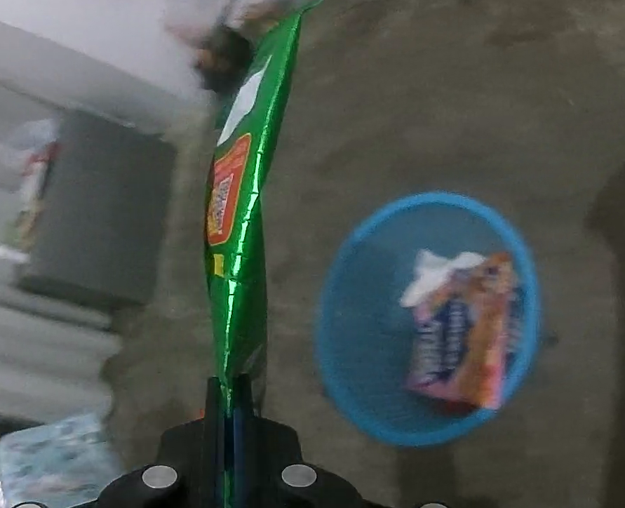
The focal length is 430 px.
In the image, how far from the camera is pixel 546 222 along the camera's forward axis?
52.7 centimetres

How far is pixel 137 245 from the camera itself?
115.8 centimetres

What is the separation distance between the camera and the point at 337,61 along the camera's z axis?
36.36 inches

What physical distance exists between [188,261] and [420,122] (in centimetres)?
68.4

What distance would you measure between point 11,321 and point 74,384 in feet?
0.95

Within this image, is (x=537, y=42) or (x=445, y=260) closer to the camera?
(x=445, y=260)

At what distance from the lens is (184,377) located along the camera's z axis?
0.95 meters

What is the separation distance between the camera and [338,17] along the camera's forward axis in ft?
3.20

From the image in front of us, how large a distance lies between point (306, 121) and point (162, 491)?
0.93 meters

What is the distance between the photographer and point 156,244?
1.20 meters

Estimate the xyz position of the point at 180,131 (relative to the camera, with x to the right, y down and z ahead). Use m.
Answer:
(-0.429, -0.418, 1.366)

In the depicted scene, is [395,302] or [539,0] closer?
[395,302]

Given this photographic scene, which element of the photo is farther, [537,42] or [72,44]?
[72,44]

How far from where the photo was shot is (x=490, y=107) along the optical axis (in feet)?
2.07

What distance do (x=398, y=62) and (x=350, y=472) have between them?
2.431ft

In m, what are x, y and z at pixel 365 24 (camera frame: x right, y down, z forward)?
(0.142, -0.526, 0.899)

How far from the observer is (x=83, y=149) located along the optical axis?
107.7 cm
